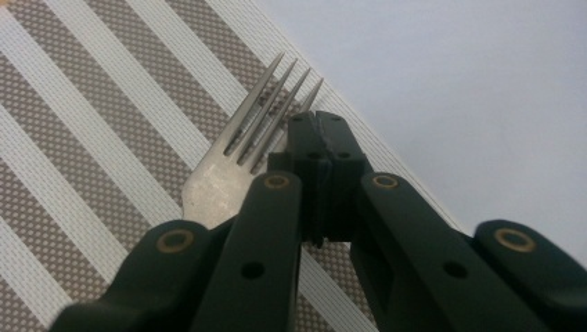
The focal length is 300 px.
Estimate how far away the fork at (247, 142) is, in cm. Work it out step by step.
True span: about 1.7 cm
Edge pixels: (223, 130), (265, 152)
Apparent span = sqrt((265 - 223)^2 + (152 - 130)^2) = 47 px
Distance from the camera = focal length * true span / apparent span = 300 * 1.7 / 47 = 10.9 cm
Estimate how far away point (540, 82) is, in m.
0.119
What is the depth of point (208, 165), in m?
0.107
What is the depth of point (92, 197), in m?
0.102
